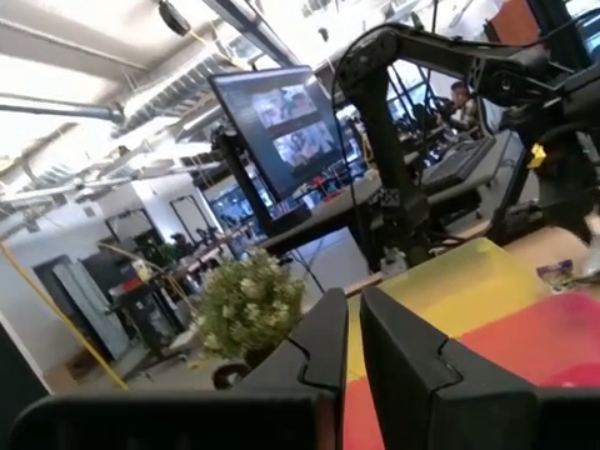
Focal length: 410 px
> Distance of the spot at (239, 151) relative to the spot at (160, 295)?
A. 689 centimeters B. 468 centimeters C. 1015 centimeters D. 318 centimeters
D. 318 centimeters
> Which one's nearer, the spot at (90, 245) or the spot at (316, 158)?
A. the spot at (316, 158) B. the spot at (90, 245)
A. the spot at (316, 158)
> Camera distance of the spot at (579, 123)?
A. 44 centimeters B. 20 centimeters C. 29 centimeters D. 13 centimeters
A. 44 centimeters
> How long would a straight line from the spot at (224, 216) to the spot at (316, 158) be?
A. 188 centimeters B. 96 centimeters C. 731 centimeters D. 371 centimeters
D. 371 centimeters
